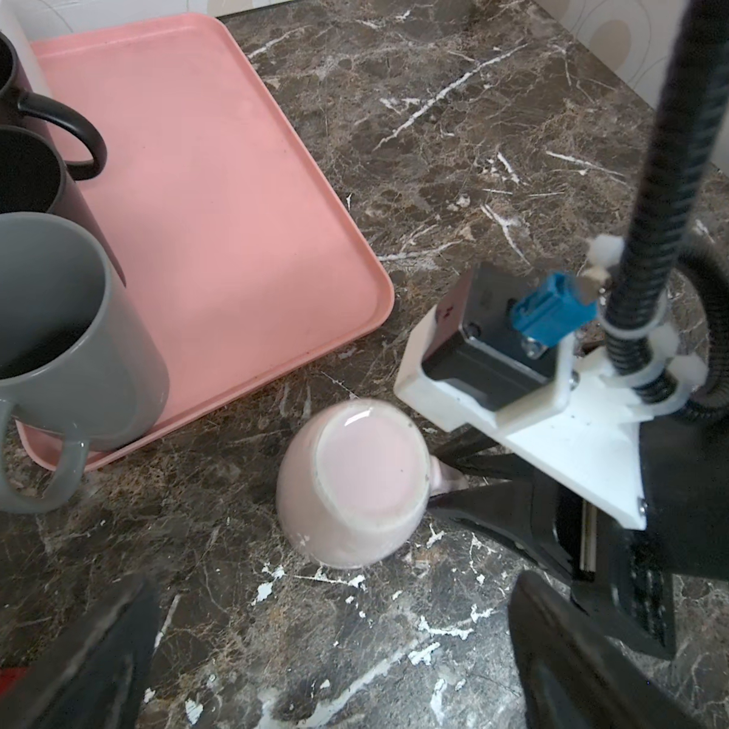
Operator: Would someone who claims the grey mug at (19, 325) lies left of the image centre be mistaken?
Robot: No
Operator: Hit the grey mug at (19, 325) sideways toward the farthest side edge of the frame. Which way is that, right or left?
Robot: Right
